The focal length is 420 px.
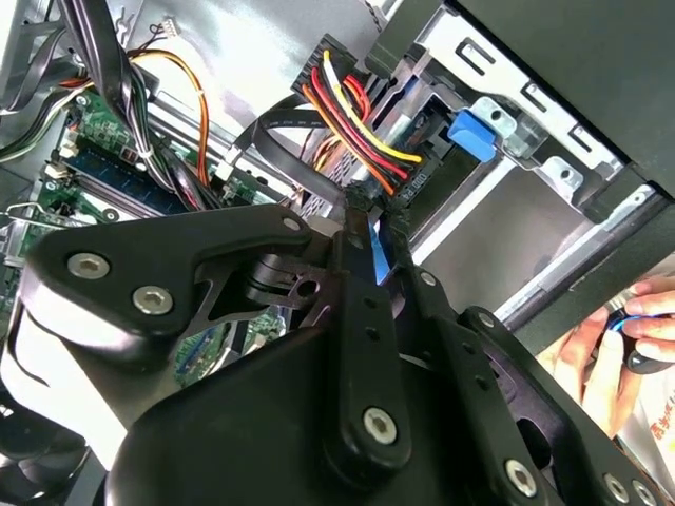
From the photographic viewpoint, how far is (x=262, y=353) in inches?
3.00

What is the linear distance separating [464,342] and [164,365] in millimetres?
63

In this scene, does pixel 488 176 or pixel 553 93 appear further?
pixel 488 176

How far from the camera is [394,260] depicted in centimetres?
13.2

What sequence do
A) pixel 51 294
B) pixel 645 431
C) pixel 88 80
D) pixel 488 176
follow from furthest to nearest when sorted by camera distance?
1. pixel 645 431
2. pixel 88 80
3. pixel 488 176
4. pixel 51 294

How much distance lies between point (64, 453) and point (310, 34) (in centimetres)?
34.8

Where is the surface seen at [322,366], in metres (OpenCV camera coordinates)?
(-0.003, 0.022, 0.079)

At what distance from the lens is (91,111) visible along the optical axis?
273 mm

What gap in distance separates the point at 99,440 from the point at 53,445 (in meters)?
0.319

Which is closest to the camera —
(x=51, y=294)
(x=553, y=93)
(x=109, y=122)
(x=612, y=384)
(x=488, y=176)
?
(x=51, y=294)

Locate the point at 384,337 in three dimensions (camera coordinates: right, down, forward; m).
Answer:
(0.010, 0.017, 0.083)

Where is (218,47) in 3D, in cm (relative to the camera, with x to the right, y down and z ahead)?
(-7.5, -13.1, 26.9)

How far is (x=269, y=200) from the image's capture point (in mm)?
320

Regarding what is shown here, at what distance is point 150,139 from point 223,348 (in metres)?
0.157

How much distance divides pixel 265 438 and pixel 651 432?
694 millimetres

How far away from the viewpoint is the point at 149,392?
0.066m

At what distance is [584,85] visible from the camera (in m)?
0.119

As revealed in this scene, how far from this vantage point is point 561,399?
9.6 cm

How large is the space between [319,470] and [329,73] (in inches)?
5.10

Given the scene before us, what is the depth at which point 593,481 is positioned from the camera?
0.076 meters

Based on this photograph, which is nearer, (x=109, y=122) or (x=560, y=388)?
(x=560, y=388)

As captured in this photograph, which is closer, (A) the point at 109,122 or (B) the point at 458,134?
(B) the point at 458,134

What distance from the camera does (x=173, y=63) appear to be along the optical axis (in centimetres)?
26.9
